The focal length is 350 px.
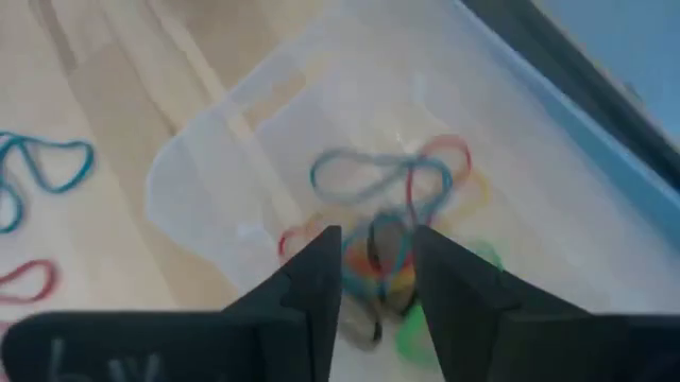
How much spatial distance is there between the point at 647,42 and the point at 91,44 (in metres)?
0.351

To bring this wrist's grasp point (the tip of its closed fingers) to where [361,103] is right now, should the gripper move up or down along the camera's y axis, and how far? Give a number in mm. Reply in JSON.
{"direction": "up", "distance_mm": 70}

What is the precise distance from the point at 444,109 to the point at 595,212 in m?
0.094

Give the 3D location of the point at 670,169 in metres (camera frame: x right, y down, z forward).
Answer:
(0.164, -0.010, 0.169)

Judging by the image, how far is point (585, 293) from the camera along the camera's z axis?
0.171 m

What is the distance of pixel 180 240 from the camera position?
0.213m

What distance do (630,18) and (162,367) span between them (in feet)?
0.848

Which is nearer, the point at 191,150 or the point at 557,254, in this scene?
the point at 557,254

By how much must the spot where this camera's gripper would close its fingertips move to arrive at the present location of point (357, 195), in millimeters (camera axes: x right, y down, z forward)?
(1, -15, 89)

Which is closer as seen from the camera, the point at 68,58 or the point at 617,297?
the point at 617,297

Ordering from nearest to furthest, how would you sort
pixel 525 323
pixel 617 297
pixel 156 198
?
pixel 525 323 → pixel 617 297 → pixel 156 198

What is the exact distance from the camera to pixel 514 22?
19.6 cm

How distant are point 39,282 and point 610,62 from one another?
0.366 metres

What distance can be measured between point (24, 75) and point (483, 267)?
1.092ft

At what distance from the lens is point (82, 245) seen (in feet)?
0.732

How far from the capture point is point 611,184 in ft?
0.580

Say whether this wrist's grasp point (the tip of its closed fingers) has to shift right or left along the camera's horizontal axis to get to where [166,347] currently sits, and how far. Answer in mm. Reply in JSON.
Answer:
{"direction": "left", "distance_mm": 27}

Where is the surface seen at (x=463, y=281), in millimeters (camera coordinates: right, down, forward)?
(27, 20, 73)

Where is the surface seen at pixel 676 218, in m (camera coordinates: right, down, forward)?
(0.165, 0.014, 0.168)

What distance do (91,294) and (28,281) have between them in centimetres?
4.9

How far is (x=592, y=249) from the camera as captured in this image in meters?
0.173

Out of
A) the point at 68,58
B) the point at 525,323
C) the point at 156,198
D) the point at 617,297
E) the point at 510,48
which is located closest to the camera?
the point at 525,323

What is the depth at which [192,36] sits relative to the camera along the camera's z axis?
0.775 feet

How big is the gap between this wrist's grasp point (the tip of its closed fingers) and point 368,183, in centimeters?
9.2

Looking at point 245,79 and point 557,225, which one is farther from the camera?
point 245,79

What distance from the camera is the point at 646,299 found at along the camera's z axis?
0.166 m

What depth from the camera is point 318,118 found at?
8.30 inches
